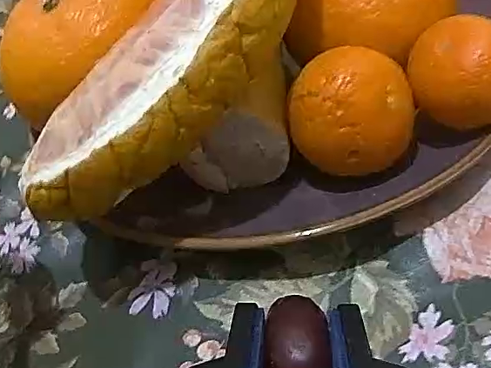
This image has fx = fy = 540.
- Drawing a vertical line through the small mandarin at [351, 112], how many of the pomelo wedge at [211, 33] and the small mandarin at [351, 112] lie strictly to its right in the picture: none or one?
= none
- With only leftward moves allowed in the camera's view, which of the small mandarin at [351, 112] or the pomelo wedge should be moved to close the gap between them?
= the small mandarin
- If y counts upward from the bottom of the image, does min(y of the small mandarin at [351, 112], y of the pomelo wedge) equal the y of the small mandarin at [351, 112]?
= yes
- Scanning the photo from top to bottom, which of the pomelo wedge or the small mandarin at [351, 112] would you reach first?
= the pomelo wedge
